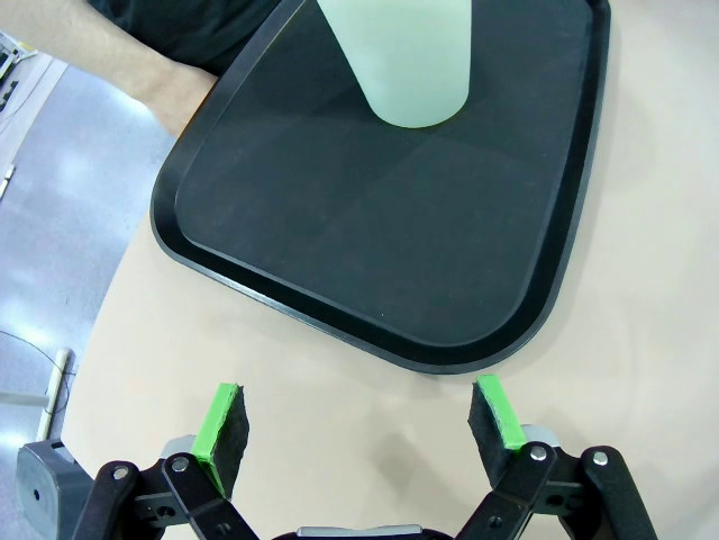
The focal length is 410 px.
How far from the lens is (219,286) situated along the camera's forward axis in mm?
236

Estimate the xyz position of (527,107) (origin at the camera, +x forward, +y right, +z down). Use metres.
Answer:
(0.217, 0.102, -0.102)

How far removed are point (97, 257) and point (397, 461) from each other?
1673 mm

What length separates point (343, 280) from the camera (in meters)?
0.215

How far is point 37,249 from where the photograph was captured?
158.9cm

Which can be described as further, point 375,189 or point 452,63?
point 375,189

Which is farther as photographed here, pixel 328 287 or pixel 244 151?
pixel 244 151

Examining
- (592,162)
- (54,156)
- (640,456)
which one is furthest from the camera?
(54,156)

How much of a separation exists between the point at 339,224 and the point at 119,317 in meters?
0.170

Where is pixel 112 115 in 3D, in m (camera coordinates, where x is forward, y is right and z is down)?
(1.687, -1.249, -0.818)

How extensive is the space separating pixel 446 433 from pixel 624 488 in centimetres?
11.7

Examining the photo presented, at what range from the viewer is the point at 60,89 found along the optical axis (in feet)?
6.654

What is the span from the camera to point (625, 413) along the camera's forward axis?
0.162m

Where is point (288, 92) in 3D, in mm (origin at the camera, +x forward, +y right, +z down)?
(264, -50, -129)

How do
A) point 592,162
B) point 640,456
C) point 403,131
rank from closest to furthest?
point 640,456 → point 592,162 → point 403,131

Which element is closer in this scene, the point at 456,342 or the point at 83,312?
the point at 456,342

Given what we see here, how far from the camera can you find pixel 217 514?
0.073 meters

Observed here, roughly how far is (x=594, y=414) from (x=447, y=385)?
7.6cm

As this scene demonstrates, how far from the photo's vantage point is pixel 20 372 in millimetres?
1408

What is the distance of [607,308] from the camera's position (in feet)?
0.587

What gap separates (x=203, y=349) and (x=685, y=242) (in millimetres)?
287

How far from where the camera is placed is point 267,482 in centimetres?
19.6

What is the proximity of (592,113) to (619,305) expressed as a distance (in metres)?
0.112
